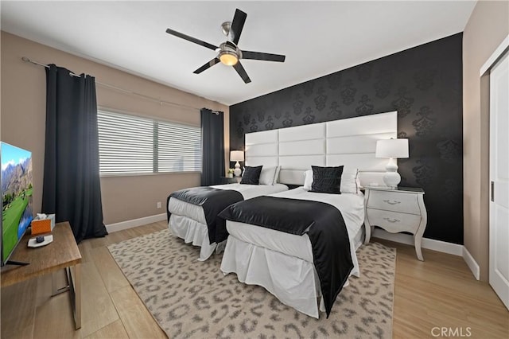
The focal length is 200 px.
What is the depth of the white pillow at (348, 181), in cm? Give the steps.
Endpoints: (350, 167), (350, 193)
Actual size ≈ 37.0 cm
Size in the image = 193 - 167 = 26 px
Distance from the camera = focal length * actual size / size in the image = 200 * 37.0 / 26 = 284.6 cm
